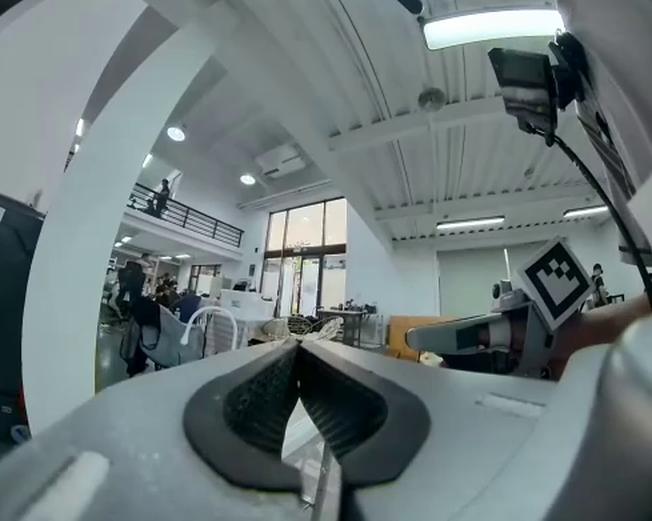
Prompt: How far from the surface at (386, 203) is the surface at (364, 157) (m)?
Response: 1.28

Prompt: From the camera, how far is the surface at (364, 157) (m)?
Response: 2.31

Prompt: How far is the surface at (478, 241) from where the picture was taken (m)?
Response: 4.53

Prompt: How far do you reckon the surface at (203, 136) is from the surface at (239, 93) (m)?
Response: 2.23

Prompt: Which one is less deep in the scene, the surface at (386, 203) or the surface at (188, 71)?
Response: surface at (188, 71)

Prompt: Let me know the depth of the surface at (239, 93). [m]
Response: 3.90

